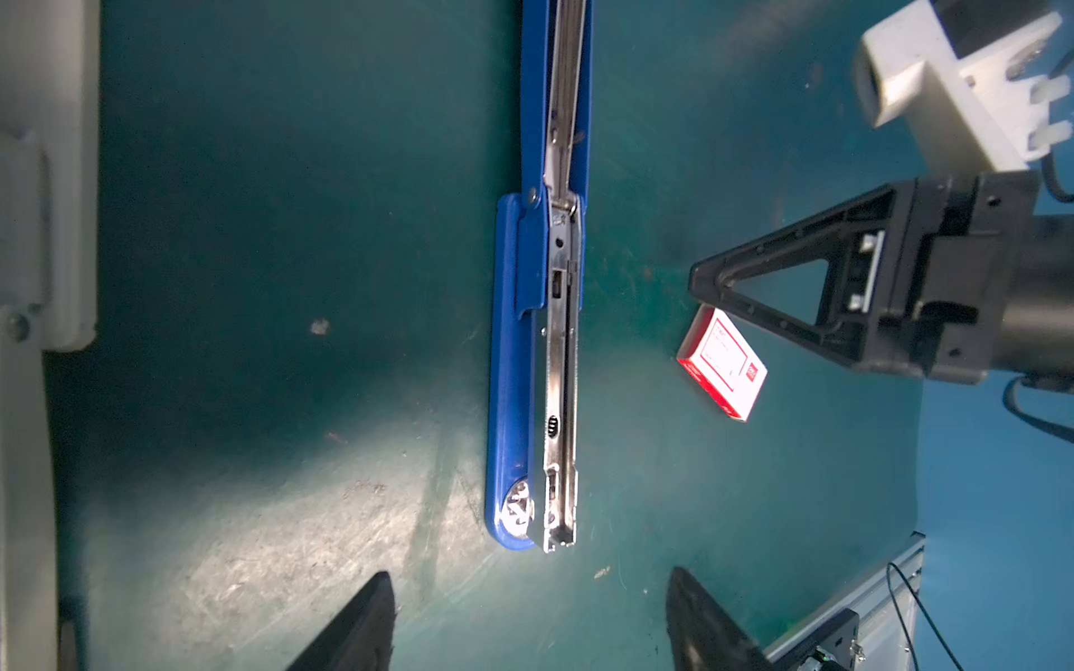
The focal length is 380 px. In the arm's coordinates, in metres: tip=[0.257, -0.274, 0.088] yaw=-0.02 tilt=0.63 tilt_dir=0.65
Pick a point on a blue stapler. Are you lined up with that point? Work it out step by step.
Blue stapler: pixel (538, 215)
Spot straight below the gripper: (433, 482)
Gap right in the picture ~ 0.036 m
Gap up in the picture ~ 0.102 m
Picture right, in the arm's axes = (cos(yaw), sin(yaw)) = (cos(-0.02), sin(-0.02)) = (1.000, -0.020)
Picture up, in the arm's axes = (-sin(yaw), cos(yaw)) = (0.020, 1.000)
Move = gap right * picture right + gap up * picture up = 0.036 * (1.000, -0.020) + 0.102 * (0.020, 1.000) = (0.038, 0.101) m
Target = tip + move = (0.257, -0.274) + (0.038, 0.101) = (0.295, -0.173) m
Distance to move = sqrt(0.038**2 + 0.101**2) = 0.108 m
Lined up (within 0.02 m)? 0.108 >= 0.02, so no
